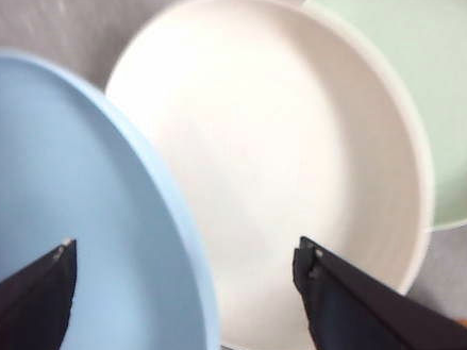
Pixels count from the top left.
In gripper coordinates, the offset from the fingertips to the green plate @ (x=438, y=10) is eighteen centimetres right, five centimetres up and twenty-four centimetres forward.
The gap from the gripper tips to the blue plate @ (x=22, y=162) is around twelve centimetres.
